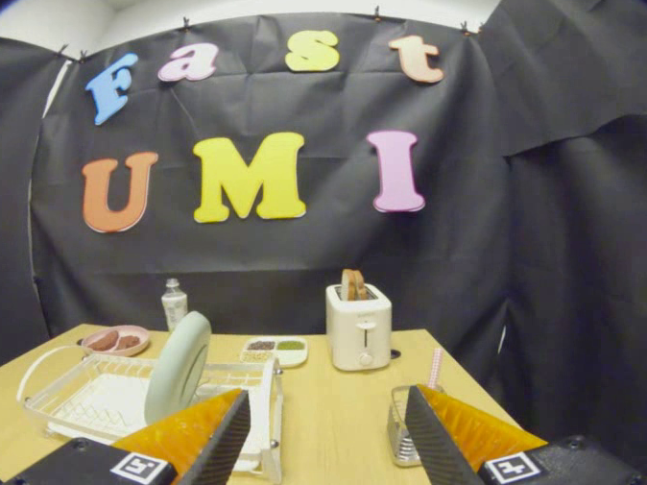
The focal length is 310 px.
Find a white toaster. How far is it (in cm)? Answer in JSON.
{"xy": [356, 318], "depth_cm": 61.8}
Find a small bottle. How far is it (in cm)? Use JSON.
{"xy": [173, 299], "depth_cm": 66.0}
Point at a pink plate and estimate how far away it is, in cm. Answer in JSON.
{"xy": [126, 329], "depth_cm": 79.0}
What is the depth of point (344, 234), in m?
0.96
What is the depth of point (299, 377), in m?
0.61
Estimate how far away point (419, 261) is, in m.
1.01
